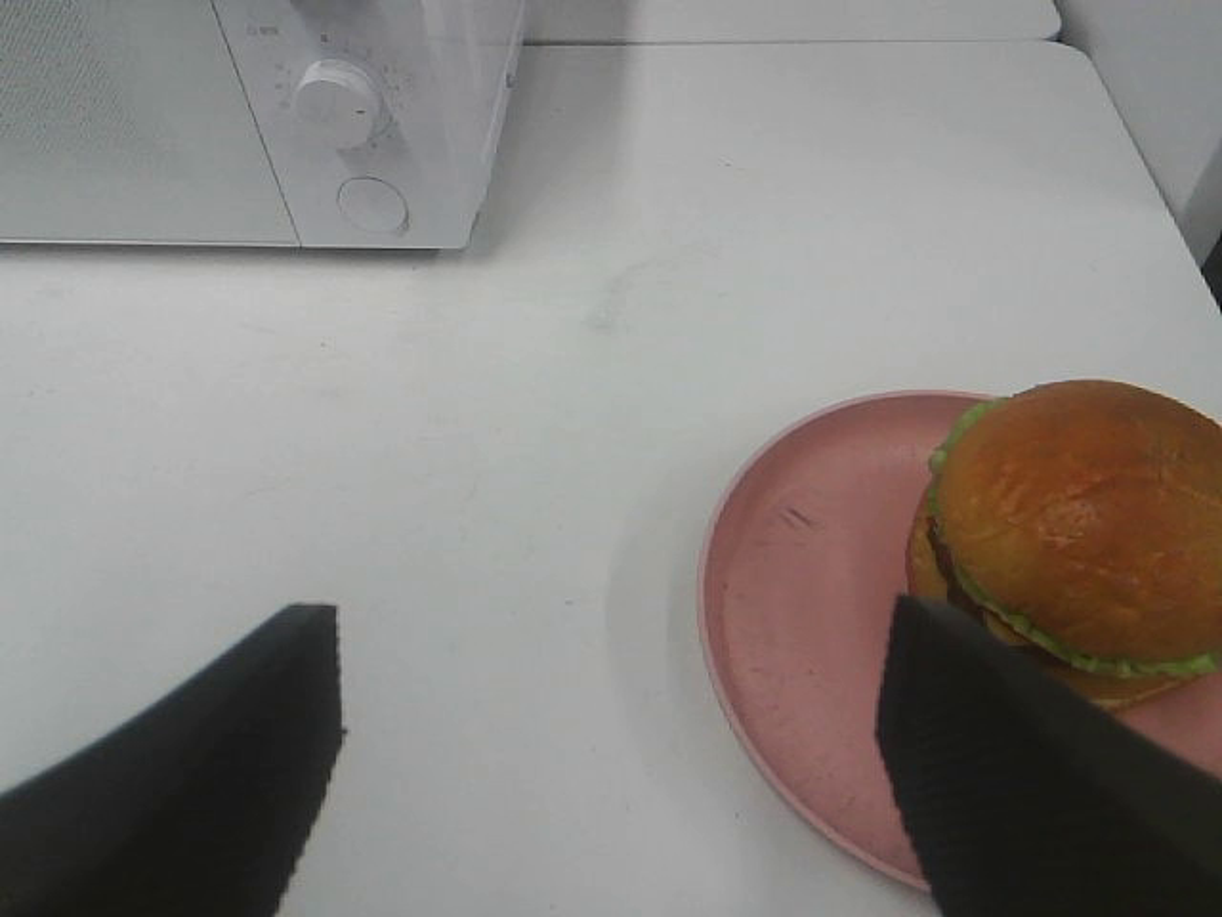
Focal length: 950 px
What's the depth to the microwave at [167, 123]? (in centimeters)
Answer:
About 47.1 centimeters
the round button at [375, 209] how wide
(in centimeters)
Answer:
About 3.5 centimeters
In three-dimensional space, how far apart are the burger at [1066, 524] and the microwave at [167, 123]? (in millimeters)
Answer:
About 436 millimeters
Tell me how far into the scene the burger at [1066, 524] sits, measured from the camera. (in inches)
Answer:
About 11.7 inches
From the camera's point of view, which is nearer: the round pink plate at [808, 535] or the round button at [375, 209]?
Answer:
The round pink plate
